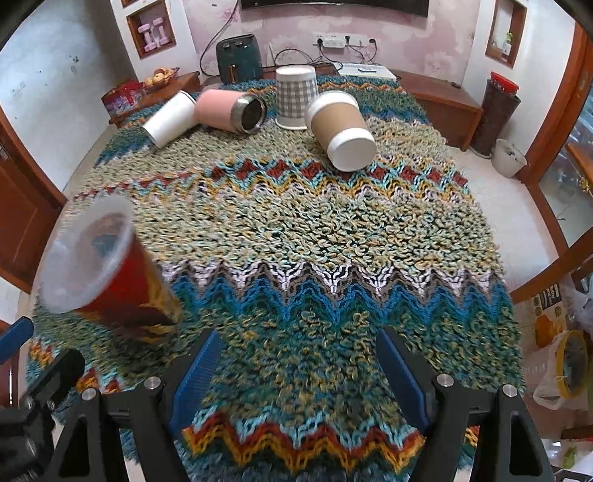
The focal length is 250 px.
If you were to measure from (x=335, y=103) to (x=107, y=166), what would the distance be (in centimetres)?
41.8

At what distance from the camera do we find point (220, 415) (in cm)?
15.0

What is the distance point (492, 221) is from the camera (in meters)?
1.01

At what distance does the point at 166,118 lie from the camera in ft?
1.01

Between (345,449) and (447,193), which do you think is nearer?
(345,449)

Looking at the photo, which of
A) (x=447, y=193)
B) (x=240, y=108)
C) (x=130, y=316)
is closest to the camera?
(x=130, y=316)

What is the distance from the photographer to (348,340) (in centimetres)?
17.6

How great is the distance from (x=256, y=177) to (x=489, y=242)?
0.899 feet

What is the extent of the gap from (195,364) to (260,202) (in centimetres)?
19.9

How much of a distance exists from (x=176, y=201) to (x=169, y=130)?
0.14 m

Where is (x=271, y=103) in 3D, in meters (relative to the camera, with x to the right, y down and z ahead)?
(-0.044, -0.243, 0.382)

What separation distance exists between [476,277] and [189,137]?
43.1 cm

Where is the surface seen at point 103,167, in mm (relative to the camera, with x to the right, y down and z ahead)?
(-374, -154, 354)

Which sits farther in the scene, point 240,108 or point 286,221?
point 240,108

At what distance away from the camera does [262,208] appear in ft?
0.82

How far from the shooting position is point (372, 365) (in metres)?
0.16

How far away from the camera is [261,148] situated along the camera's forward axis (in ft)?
1.00

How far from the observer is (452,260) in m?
0.20

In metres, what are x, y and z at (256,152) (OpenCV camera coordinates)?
(-0.052, -0.114, 0.301)

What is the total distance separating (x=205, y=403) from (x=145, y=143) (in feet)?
1.42

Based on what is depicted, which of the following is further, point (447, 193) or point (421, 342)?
point (447, 193)

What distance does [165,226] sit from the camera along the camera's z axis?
0.25 meters

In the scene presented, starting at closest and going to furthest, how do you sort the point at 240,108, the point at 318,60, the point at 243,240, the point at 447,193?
the point at 243,240
the point at 447,193
the point at 240,108
the point at 318,60
